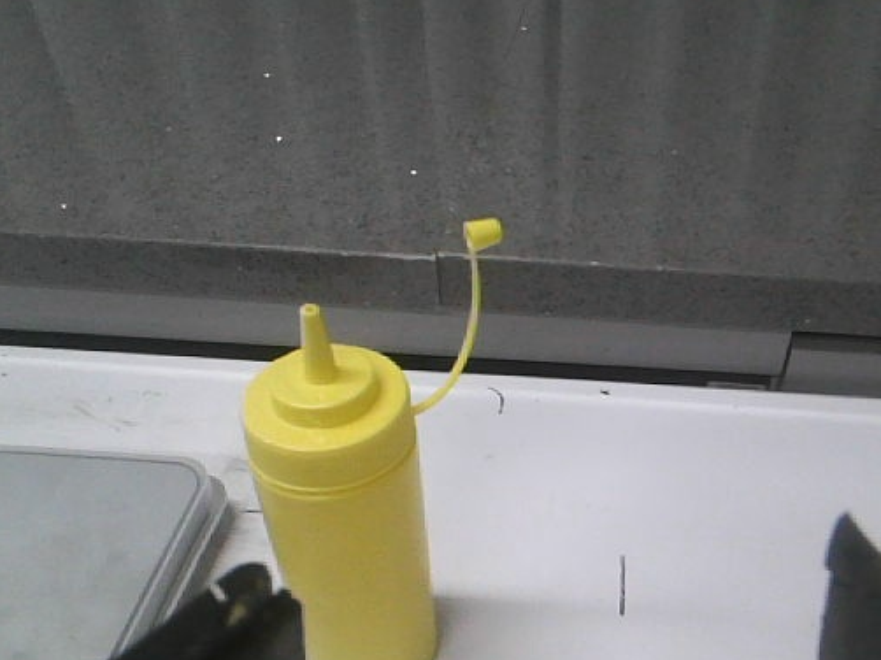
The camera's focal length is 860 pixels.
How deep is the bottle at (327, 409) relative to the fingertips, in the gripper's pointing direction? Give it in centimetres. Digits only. 17.8
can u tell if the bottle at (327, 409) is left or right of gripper left
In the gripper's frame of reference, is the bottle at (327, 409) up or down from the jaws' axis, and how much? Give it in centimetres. down by 4.3
